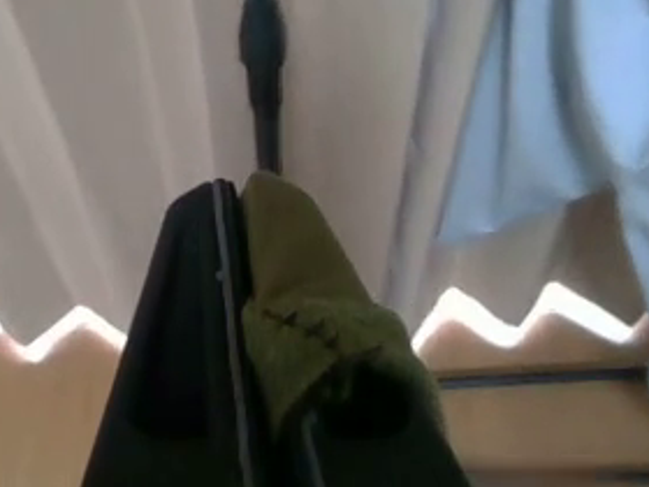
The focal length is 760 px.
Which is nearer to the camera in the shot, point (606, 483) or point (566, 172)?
point (566, 172)

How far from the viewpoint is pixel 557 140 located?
2.802 feet

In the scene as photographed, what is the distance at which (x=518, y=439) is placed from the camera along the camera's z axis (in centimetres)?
122.7

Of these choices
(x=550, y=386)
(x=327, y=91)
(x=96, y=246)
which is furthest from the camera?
(x=550, y=386)

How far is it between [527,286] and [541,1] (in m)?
0.56

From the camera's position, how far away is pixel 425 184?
970 mm

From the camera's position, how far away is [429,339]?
1326 millimetres

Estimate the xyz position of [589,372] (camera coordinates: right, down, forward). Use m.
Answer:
(0.401, 0.199, 1.285)

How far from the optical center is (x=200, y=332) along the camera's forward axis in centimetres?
9.4

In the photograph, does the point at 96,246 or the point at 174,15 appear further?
the point at 96,246

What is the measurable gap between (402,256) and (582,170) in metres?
0.30

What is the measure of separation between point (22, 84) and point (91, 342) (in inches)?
26.20

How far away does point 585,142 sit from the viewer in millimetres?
827

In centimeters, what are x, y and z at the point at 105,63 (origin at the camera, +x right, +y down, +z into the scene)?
(-24.1, -19.9, 80.8)

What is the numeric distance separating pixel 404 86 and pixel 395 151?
0.10 m

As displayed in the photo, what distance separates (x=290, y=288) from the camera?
103mm

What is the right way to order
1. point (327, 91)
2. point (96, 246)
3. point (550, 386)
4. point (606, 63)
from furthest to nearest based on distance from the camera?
point (550, 386) → point (96, 246) → point (327, 91) → point (606, 63)

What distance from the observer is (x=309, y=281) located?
0.10 m

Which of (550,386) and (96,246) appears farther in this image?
(550,386)

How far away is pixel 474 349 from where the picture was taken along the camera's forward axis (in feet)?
4.32

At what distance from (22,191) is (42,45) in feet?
1.09

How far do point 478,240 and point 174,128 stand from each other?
0.48m

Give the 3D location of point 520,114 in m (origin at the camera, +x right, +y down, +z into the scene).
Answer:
(0.197, -0.136, 0.848)
